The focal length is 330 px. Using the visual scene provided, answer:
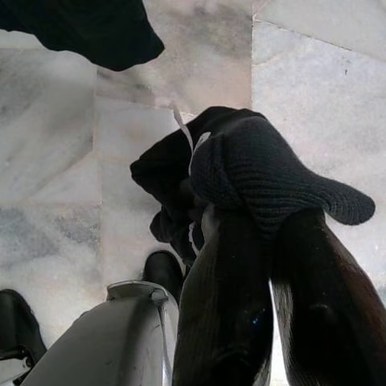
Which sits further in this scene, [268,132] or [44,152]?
[44,152]

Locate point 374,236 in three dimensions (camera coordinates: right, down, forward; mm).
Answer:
(378, 90, 663)

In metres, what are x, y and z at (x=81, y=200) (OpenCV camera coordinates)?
(-0.219, 0.014, 0.648)

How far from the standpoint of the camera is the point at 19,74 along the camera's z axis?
0.670 m

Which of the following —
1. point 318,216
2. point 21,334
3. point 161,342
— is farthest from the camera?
point 21,334

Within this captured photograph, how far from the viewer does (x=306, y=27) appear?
68.7 centimetres

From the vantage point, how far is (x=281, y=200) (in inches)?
2.88

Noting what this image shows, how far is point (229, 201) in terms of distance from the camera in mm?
79

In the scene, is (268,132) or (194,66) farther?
(194,66)

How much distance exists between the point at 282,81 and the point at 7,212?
2.017ft

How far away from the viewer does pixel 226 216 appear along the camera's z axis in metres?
0.077

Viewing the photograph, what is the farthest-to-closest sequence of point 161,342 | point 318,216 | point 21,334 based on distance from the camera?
point 21,334
point 161,342
point 318,216

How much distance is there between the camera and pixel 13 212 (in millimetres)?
646

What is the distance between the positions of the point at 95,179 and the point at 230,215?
0.610 meters

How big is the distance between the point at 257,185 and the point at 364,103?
28.55 inches

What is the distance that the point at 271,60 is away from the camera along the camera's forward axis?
678 millimetres

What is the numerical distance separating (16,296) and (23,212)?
0.158m

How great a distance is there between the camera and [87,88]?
2.186 feet

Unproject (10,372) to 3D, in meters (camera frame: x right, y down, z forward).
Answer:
(-0.315, 0.311, 0.579)

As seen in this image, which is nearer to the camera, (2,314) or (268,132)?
(268,132)

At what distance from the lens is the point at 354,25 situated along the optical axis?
2.271 feet

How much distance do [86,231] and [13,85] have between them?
1.084ft

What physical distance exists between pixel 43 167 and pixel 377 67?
73.1cm
